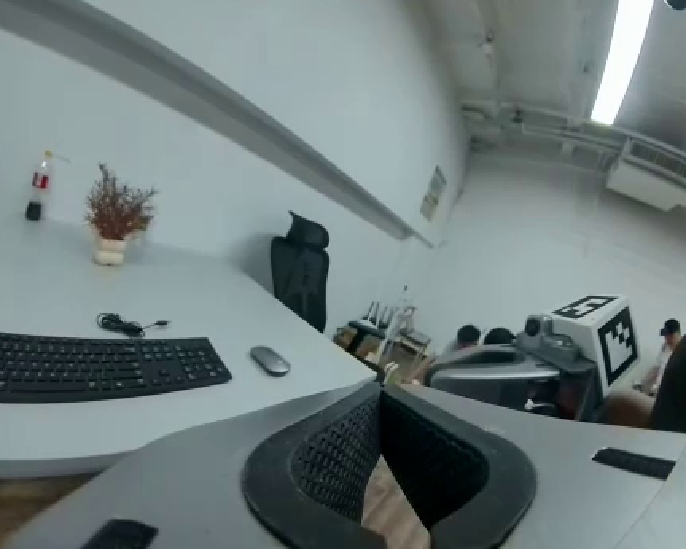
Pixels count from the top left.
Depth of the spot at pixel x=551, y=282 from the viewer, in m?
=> 2.07
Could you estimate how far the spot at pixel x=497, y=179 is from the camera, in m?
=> 2.61
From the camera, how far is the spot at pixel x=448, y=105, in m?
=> 1.96
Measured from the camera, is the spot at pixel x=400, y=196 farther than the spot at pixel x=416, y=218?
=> No.
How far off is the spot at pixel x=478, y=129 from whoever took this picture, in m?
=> 2.42
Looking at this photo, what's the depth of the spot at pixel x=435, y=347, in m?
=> 2.72
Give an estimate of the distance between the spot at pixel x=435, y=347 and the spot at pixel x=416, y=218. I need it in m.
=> 1.57
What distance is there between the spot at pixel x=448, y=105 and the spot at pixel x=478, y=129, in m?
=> 0.78
